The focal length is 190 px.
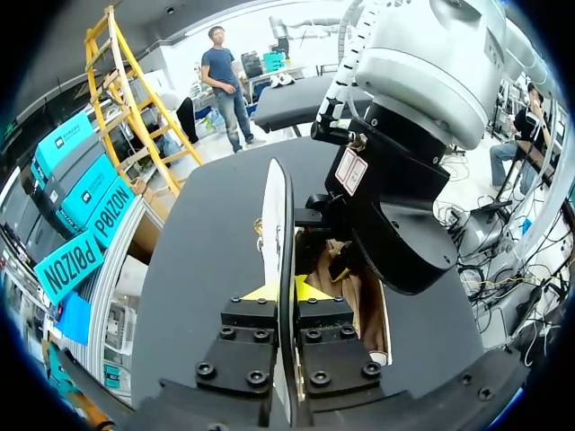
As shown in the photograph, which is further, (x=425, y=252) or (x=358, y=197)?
(x=358, y=197)

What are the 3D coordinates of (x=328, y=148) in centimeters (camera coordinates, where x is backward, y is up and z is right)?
(-57.7, 21.2, 13.3)

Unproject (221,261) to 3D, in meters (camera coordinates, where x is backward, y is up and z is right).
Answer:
(-0.378, -0.100, -0.139)

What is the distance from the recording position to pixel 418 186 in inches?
3.79

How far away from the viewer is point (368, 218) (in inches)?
4.12

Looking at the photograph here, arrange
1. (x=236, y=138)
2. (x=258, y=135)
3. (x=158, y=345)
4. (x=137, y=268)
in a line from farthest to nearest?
(x=258, y=135)
(x=236, y=138)
(x=137, y=268)
(x=158, y=345)

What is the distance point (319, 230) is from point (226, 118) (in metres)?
2.424

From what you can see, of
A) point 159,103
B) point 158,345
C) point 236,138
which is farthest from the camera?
point 236,138

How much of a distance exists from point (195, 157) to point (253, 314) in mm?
1787

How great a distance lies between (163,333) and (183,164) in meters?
3.132

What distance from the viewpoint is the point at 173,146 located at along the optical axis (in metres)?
2.768

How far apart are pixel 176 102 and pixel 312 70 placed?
2.988m

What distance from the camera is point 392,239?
0.086 metres

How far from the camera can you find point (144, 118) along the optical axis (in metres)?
2.472

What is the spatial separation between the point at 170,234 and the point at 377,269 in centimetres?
54.8

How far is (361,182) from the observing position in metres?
0.112

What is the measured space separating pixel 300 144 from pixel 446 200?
1.387 meters

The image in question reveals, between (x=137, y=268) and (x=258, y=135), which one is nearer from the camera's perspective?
(x=137, y=268)

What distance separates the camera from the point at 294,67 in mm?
3279

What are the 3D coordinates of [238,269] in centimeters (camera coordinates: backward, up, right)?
(-35.6, -10.9, -9.5)

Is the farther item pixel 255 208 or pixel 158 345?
pixel 255 208

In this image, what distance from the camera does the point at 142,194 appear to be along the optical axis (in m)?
0.832

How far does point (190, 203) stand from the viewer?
55.6 cm
